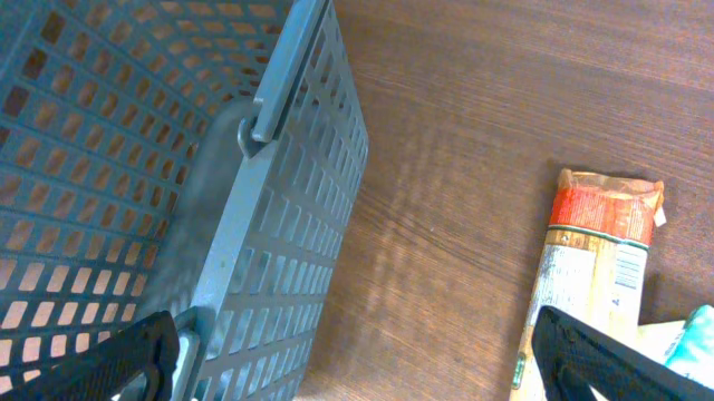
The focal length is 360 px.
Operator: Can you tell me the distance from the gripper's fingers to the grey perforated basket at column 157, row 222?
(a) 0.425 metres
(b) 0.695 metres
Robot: a
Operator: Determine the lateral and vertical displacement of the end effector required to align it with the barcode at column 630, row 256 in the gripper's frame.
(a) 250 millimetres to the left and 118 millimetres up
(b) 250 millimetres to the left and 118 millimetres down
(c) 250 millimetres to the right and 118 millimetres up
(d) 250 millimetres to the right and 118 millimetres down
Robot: d
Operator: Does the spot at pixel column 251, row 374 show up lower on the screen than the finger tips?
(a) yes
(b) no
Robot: a
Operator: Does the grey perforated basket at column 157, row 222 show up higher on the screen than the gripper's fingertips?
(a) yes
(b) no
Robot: a
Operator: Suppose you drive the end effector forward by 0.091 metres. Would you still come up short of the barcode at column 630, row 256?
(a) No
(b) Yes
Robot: b
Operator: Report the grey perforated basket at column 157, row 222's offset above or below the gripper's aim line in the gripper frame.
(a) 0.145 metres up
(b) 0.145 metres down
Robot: b
